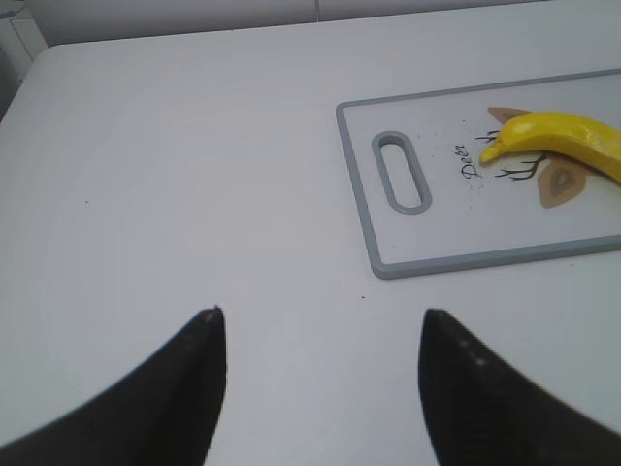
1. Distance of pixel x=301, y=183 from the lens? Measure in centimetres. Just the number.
47.0
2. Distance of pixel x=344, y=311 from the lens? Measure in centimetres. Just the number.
37.8
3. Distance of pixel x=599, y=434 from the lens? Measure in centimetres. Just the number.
6.9
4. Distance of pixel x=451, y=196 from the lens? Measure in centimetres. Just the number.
43.9
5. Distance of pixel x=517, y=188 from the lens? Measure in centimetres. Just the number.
43.9
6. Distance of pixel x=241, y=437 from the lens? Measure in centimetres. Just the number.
32.4
